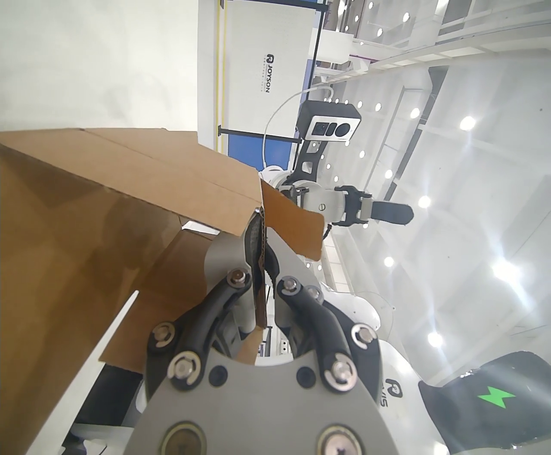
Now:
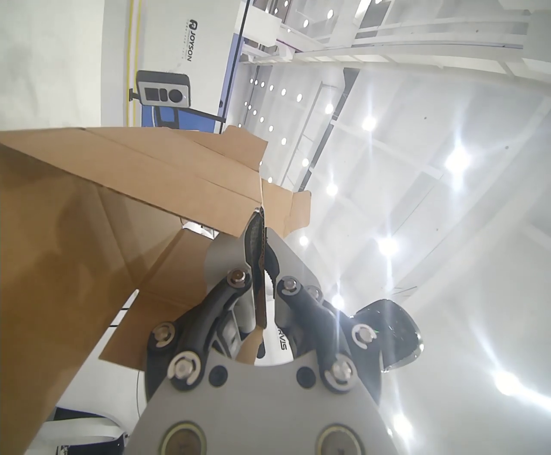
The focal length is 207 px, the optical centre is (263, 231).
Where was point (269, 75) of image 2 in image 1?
[343, 90]
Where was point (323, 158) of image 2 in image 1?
[410, 167]
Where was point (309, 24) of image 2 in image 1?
[384, 32]
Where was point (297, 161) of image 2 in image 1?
[379, 174]
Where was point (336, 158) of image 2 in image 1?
[428, 166]
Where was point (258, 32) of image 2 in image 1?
[330, 52]
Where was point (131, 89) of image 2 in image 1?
[219, 126]
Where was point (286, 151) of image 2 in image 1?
[365, 164]
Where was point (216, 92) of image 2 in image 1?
[293, 116]
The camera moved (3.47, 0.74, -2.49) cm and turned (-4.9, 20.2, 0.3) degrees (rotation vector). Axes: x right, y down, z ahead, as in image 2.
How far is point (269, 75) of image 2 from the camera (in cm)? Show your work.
In image 1: (343, 90)
Lens distortion: small
Corrected for the turn = (343, 90) rotated by (4.9, -20.2, -0.3) degrees = (268, 73)
Disparity in y = 73 − 75 = -2 px, too small to triangulate
Depth by eye ≈ 703.0 cm
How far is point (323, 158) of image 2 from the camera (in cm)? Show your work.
In image 1: (410, 167)
Lens distortion: too large to triangulate
Depth by eye ≈ 560.3 cm
